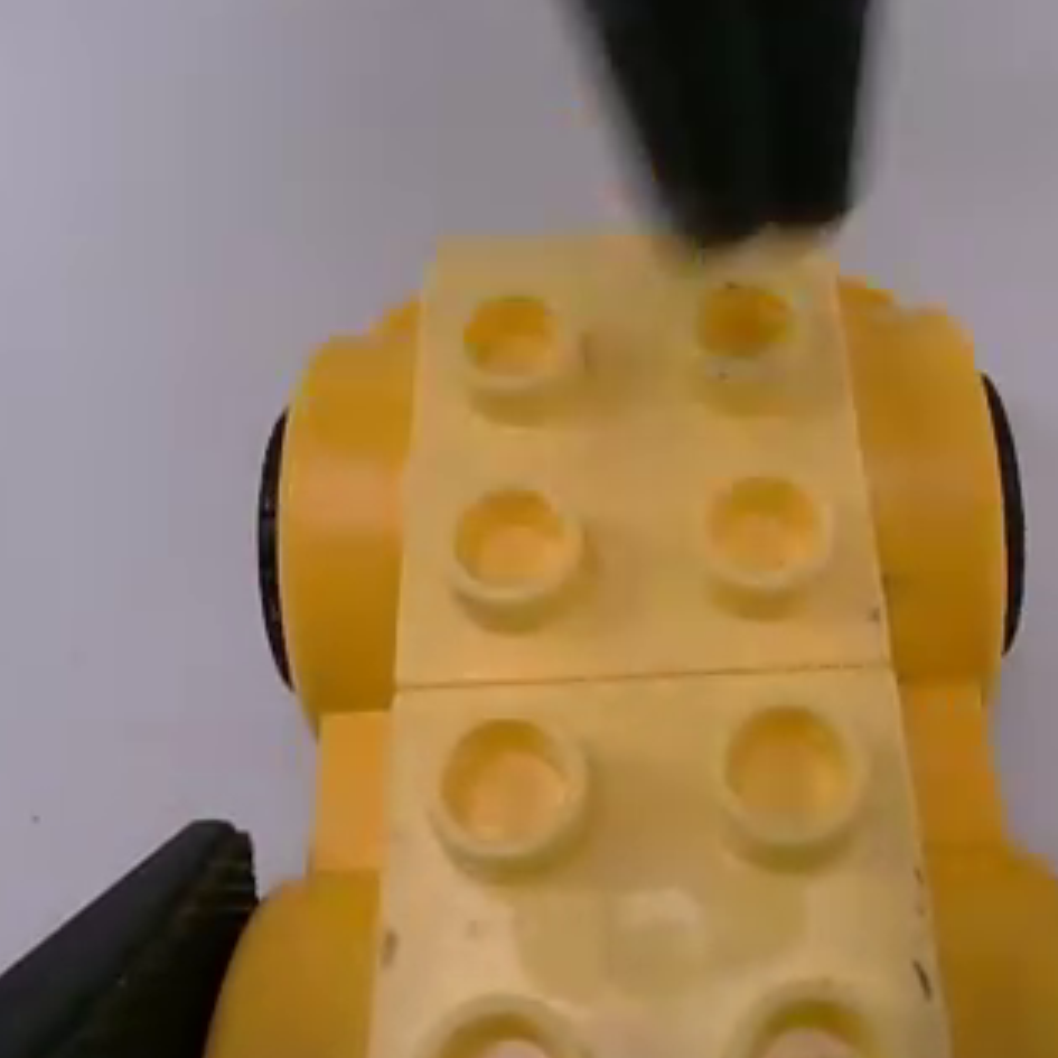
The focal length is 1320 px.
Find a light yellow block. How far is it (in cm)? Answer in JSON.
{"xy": [663, 985], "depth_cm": 7.2}
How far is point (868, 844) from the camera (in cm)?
7.6
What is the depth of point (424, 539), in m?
0.087
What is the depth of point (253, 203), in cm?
16.1
